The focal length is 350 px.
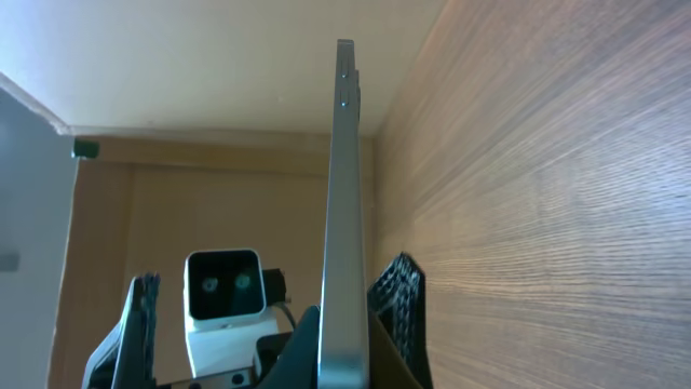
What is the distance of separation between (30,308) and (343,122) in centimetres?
257.0

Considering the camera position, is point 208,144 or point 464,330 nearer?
point 464,330

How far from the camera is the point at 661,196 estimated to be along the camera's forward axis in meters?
0.18

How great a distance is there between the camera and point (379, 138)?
0.86 metres

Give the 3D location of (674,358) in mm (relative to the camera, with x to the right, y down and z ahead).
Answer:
(164, 81, 172)

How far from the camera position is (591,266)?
0.730 feet

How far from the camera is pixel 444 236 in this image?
17.85 inches

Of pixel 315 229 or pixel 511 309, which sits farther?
pixel 315 229

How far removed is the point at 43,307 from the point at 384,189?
7.146 feet

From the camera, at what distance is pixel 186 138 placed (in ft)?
2.89

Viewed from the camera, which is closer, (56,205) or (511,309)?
(511,309)

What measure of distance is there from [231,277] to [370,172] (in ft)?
2.38

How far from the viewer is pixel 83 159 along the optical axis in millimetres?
837

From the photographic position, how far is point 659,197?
0.18 metres

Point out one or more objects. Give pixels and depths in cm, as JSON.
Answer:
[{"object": "phone", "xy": [342, 193], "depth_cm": 7.9}]

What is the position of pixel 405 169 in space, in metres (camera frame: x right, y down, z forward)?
(0.114, -0.044, 0.634)

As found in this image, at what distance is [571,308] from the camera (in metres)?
0.24

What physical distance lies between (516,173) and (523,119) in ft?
0.15
